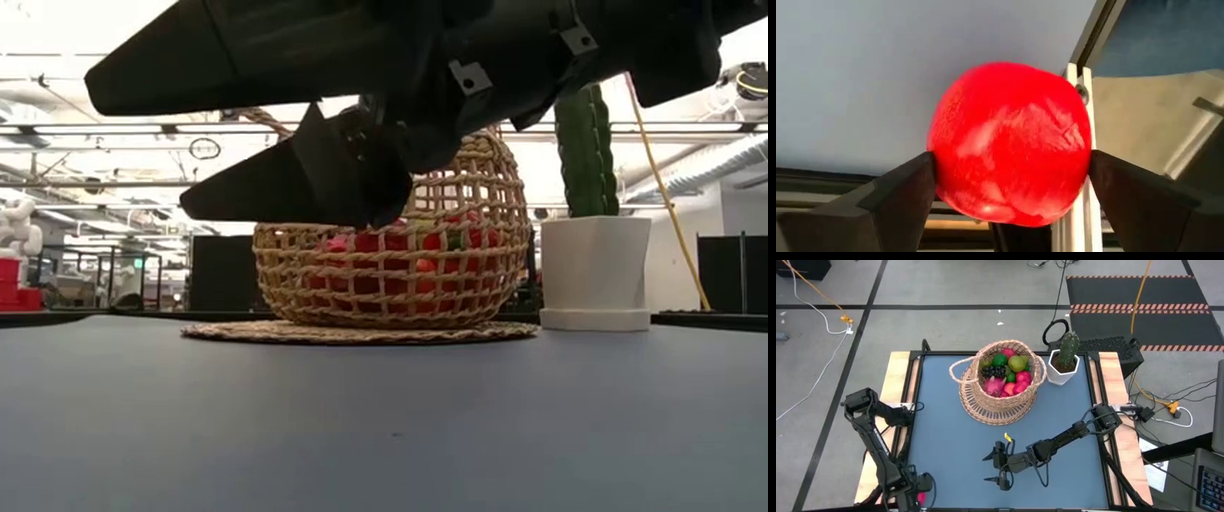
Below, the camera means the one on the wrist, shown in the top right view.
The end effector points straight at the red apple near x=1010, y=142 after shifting 2 millimeters left and 17 millimeters up.
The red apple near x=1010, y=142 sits 90 millimeters from the camera.
